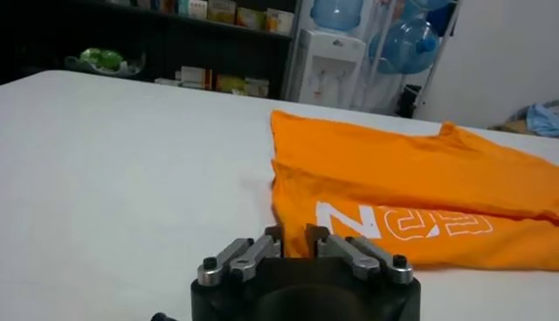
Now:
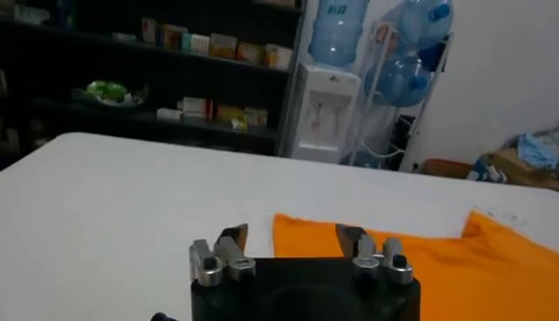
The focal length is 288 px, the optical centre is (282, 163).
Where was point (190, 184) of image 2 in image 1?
[185, 116]
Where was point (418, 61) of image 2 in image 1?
[427, 24]
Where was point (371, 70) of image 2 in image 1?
[376, 37]
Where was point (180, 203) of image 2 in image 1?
[173, 130]
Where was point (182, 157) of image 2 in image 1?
[177, 95]
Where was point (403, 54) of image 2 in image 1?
[411, 17]
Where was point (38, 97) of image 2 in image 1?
[31, 65]
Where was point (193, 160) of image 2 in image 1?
[188, 98]
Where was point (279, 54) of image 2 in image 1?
[280, 19]
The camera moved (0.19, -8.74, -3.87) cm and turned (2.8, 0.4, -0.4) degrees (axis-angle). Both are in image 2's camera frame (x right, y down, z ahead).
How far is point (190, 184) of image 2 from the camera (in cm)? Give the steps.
Match in image 1: (185, 116)
Lens distortion: small
Corrected for the turn = (185, 116) rotated by (-2.8, -0.4, 0.4) degrees = (184, 130)
Disparity in y = 130 - 184 = -54 px
Pixels from centre = 130 - 163 = -33 px
Depth = (focal length * move down - pixels from centre * move ahead) / disparity = (288 * (-8.74) - (-33) * (-3.87)) / (-54) = (-2517.12 - 127.71) / (-54) = -2644.83 / (-54) = 49.0 cm
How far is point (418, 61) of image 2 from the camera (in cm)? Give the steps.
Match in image 1: (427, 24)
Lens distortion: small
Corrected for the turn = (427, 24) rotated by (-2.8, -0.4, 0.4) degrees = (422, 42)
Disparity in y = 42 - 61 = -19 px
Pixels from centre = 42 - 163 = -121 px
Depth = (focal length * move down - pixels from centre * move ahead) / disparity = (288 * (-8.74) - (-121) * (-3.87)) / (-19) = (-2517.12 - 468.27) / (-19) = -2985.39 / (-19) = 157.1 cm
